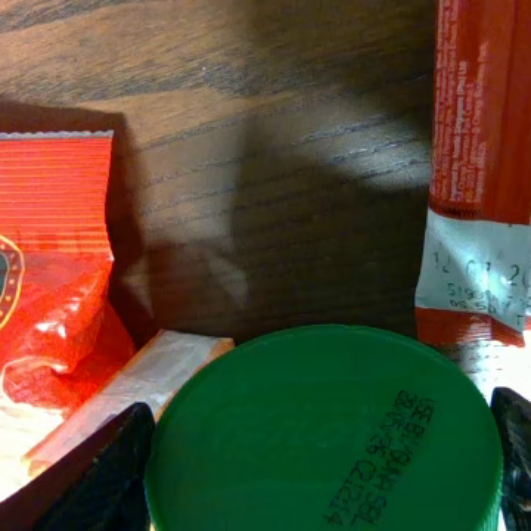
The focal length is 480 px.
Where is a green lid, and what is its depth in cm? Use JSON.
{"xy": [326, 432], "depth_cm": 8.1}
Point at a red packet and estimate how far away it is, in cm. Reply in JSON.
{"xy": [527, 50], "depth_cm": 7.1}
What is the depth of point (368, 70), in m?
0.090
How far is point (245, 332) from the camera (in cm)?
12.9
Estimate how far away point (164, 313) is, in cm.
13.4
